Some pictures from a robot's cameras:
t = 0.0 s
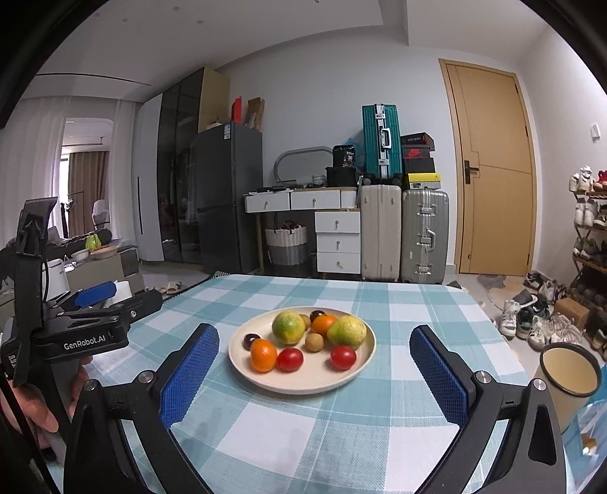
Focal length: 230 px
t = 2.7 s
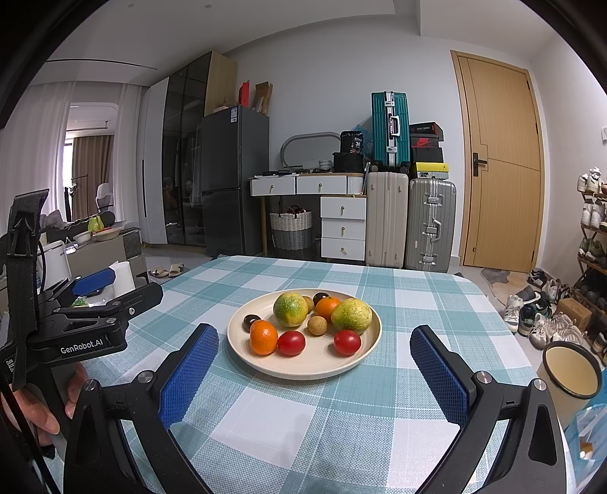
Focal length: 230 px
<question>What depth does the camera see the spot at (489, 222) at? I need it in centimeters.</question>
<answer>198</answer>
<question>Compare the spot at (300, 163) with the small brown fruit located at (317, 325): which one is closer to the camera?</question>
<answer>small brown fruit located at (317, 325)</answer>
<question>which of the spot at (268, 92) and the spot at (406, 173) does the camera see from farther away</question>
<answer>spot at (268, 92)</answer>
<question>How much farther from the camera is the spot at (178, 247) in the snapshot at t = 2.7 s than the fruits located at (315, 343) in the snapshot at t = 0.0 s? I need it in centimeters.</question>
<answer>236</answer>
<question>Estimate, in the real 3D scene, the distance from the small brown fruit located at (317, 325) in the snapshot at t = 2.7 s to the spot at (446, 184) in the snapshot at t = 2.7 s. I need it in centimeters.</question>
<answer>171</answer>
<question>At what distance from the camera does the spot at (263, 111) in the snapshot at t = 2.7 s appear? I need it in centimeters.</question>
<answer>223</answer>
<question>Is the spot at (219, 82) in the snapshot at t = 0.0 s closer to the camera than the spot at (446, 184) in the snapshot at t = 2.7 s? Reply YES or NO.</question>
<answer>NO</answer>
